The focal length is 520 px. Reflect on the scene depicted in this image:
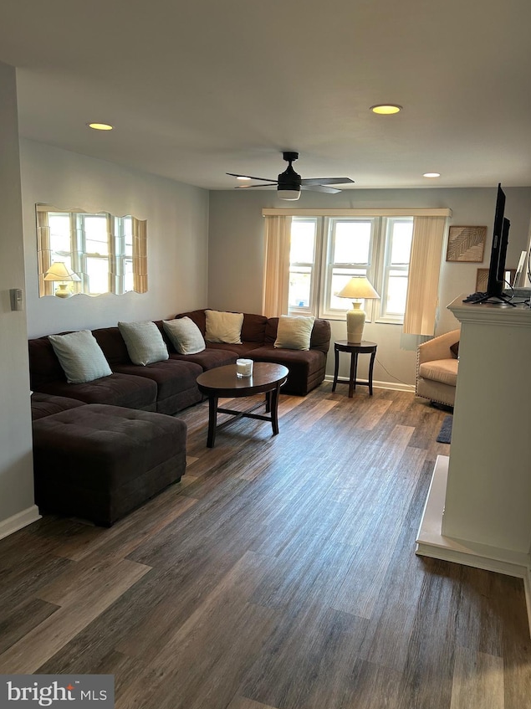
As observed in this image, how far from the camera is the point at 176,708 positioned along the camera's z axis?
1.78 m

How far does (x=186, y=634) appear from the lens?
7.02 ft

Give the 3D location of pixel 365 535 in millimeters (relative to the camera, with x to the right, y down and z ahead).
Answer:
(569, 1033, 2972)

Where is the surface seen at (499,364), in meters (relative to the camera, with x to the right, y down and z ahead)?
(1.18, 0.05, 2.62)

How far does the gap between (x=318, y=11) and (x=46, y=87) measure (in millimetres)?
1689

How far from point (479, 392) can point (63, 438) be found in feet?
7.62

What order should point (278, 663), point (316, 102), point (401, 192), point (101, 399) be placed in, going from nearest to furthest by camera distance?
1. point (278, 663)
2. point (316, 102)
3. point (101, 399)
4. point (401, 192)

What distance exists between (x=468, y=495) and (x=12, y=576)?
2317 millimetres

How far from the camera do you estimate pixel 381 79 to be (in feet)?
8.05

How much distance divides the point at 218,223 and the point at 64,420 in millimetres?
4435

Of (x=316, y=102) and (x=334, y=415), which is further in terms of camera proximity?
(x=334, y=415)

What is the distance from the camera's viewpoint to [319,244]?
667cm

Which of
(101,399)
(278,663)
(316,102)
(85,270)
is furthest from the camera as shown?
(85,270)

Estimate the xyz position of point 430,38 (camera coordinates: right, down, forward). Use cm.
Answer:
(63, -121, 200)

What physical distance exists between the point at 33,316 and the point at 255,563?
9.88 feet

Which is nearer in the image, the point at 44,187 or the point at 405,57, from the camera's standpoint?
the point at 405,57

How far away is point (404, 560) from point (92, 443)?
5.96 feet

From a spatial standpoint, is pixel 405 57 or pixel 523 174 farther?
pixel 523 174

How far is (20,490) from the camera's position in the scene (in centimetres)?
288

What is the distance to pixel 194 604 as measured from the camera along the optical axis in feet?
7.63

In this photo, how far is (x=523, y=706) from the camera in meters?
1.85

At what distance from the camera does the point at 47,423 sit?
322 centimetres

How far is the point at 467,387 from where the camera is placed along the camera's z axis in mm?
2700
